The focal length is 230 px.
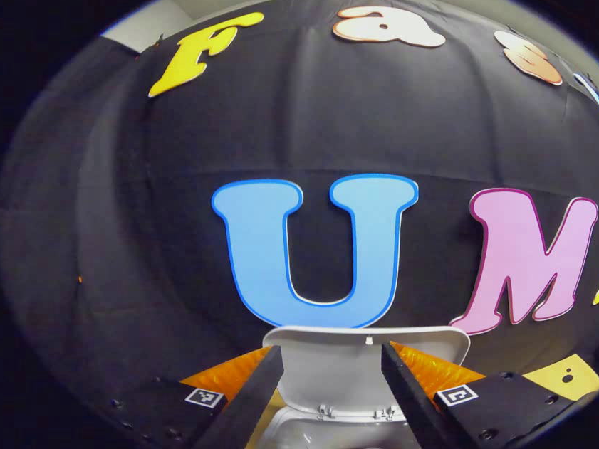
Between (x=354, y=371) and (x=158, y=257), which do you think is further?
(x=158, y=257)

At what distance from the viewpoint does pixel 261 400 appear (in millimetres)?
84

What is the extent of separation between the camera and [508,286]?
0.840ft

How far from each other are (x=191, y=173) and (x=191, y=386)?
41.0 cm

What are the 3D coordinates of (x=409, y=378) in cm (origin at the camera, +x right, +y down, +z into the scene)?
(5.1, 8.7, 7.8)

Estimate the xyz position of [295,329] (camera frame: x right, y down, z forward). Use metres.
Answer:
(-0.005, 0.090, 0.157)

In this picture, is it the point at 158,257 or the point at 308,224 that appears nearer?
the point at 308,224

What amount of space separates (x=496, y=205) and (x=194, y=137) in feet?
1.826

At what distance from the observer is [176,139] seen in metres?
0.414

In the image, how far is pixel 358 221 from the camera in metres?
0.316

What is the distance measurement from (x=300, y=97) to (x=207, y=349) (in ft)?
2.186

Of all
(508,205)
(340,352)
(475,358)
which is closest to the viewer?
(340,352)

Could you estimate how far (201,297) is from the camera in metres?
0.436

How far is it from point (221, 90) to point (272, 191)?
0.290 meters

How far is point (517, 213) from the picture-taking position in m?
0.236

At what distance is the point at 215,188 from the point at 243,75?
27.1 centimetres

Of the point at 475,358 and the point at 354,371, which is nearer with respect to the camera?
the point at 354,371

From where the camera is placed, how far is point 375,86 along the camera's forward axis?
289 mm

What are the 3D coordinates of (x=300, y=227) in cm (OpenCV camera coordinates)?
(0.1, 0.5, 34.3)

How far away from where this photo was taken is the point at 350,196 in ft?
1.029

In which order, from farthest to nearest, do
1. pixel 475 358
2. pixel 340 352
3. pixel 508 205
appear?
pixel 475 358 → pixel 508 205 → pixel 340 352

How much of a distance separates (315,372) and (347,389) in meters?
0.047

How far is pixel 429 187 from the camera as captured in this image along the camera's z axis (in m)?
0.284
